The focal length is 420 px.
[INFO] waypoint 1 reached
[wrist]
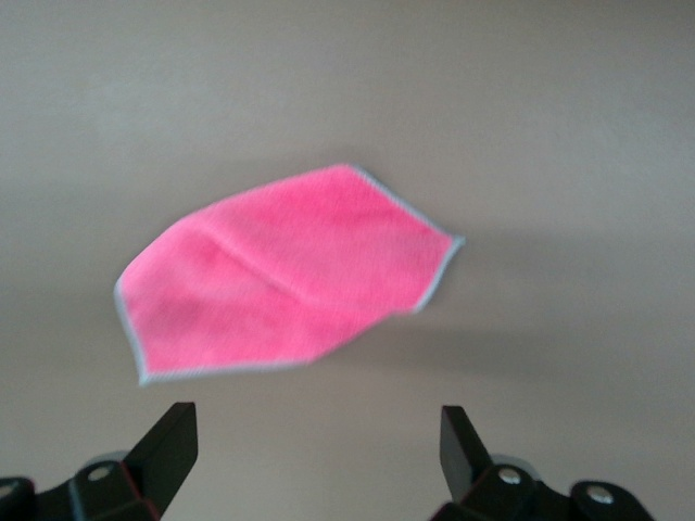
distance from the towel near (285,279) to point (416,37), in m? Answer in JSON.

{"answer_m": 0.196}

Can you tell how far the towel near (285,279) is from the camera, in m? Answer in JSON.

{"answer_m": 0.307}

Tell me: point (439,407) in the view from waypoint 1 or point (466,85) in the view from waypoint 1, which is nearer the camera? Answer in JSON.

{"answer": "point (466,85) in the view from waypoint 1"}

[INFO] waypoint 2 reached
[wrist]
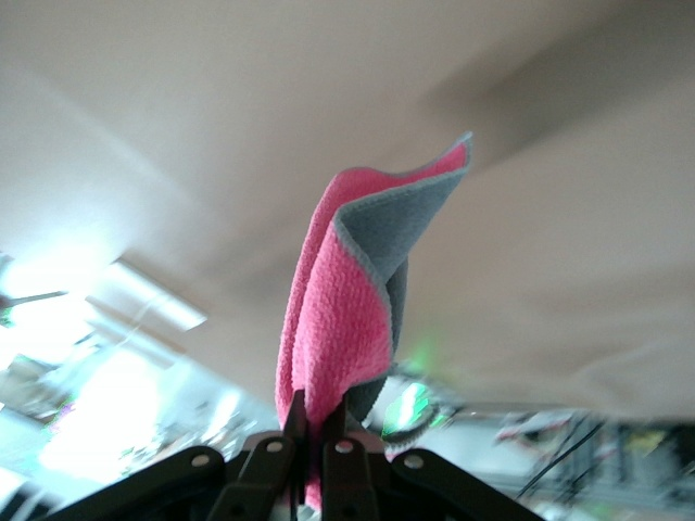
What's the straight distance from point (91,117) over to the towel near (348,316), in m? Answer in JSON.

{"answer_m": 0.573}

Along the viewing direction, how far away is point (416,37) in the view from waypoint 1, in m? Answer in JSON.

{"answer_m": 0.294}

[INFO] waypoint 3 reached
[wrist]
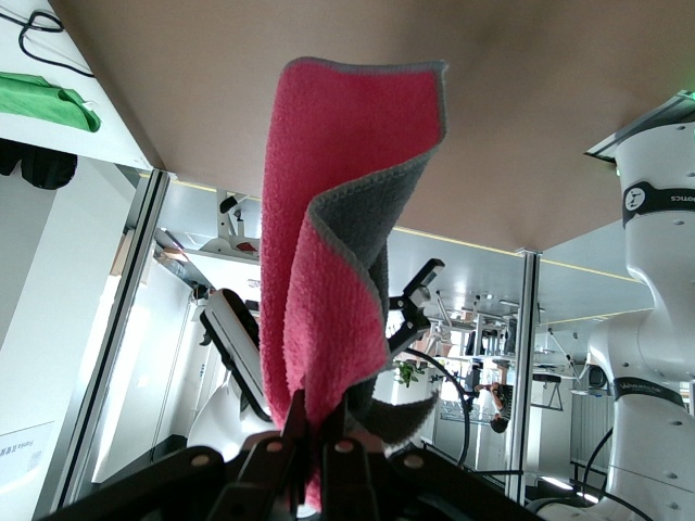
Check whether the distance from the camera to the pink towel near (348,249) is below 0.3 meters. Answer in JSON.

{"answer": true}

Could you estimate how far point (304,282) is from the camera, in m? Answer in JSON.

{"answer_m": 0.156}

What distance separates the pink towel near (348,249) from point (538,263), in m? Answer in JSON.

{"answer_m": 1.321}

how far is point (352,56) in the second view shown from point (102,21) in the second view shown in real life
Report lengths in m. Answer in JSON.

{"answer_m": 0.276}

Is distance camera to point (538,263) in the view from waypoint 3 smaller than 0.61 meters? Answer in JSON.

{"answer": false}

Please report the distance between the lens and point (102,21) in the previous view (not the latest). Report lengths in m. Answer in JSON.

{"answer_m": 0.438}

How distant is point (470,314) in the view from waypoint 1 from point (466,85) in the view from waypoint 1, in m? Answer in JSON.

{"answer_m": 0.173}

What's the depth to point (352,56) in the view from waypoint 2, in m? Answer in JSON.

{"answer_m": 0.386}

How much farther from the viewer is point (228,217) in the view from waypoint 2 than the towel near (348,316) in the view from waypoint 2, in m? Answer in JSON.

{"answer_m": 0.480}

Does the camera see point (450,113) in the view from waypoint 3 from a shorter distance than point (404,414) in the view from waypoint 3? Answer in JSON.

{"answer": false}

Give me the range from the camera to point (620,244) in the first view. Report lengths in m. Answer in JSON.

{"answer_m": 0.322}

